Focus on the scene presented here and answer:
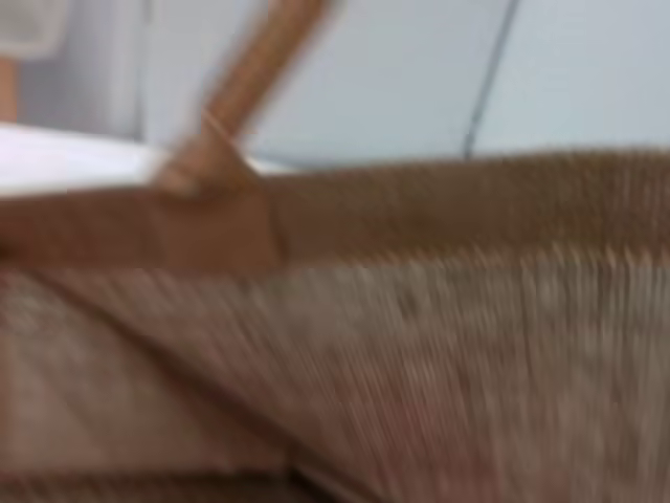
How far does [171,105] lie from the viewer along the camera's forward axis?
2.191 feet

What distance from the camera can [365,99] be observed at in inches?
25.67

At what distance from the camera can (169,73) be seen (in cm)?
65.3

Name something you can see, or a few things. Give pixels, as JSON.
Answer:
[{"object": "handle", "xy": [236, 100]}]
